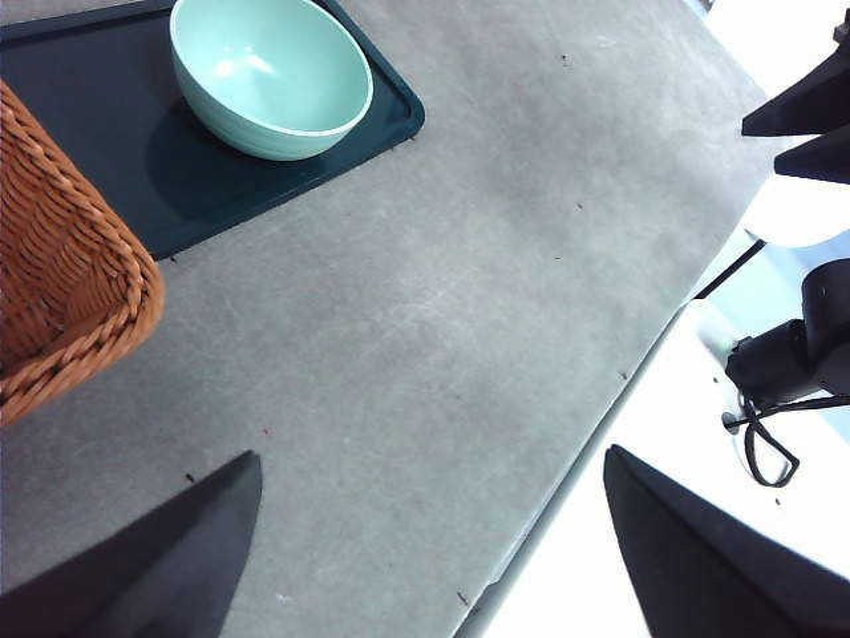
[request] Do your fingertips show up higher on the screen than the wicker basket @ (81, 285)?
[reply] No.
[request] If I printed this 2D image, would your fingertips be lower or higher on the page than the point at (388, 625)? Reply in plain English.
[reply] In the 2D image, the fingertips appear higher than the point at (388, 625).
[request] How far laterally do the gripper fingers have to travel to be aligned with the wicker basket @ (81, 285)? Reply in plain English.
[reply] It comes to 161 mm left.
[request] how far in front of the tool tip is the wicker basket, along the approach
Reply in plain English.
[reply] About 158 mm, forward only.
